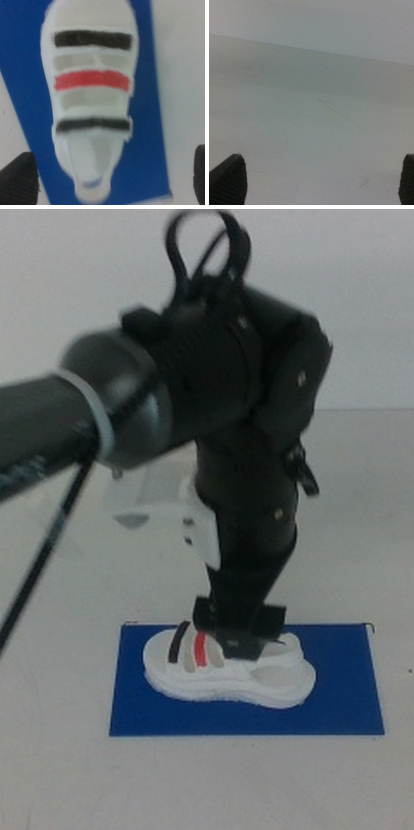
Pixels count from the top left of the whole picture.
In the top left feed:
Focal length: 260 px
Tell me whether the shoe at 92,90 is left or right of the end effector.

For the shoe at 92,90, it's left.

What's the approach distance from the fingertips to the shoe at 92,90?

Roughly 1.1 cm.

